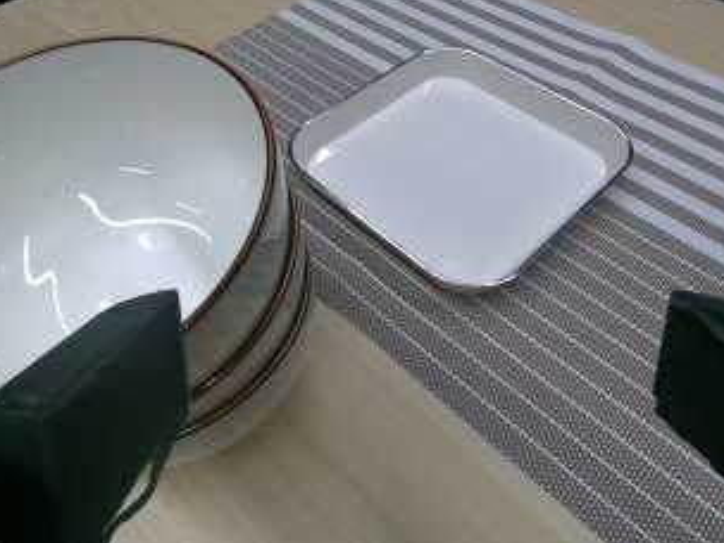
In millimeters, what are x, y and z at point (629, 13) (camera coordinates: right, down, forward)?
(206, -199, 391)

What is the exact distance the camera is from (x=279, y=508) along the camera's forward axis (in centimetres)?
20.0

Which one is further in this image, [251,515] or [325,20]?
[325,20]

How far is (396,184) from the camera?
292mm

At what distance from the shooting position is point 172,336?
8.1cm

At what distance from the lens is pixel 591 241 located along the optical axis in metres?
0.266

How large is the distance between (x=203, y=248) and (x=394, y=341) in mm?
97

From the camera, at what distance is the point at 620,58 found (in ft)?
1.170

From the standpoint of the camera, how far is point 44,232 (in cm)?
18.2

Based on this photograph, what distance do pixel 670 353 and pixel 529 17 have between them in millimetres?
381

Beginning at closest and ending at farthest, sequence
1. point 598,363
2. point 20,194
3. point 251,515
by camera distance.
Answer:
point 20,194 → point 251,515 → point 598,363

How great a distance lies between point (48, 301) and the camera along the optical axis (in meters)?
0.179

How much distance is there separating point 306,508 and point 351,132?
0.214 metres

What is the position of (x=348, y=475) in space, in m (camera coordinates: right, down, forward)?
(-0.005, 0.081, 0.206)

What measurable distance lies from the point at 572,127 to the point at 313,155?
15.5 cm

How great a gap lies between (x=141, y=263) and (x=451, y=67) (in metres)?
0.245

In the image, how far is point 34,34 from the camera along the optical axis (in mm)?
408

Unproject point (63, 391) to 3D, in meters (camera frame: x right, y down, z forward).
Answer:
(-0.034, 0.014, 0.059)

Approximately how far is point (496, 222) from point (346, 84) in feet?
0.497

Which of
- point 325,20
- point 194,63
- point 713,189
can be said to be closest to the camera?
point 194,63

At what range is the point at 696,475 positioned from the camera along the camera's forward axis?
19.8 centimetres

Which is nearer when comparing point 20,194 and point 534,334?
point 20,194

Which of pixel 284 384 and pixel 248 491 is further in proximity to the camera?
pixel 248 491
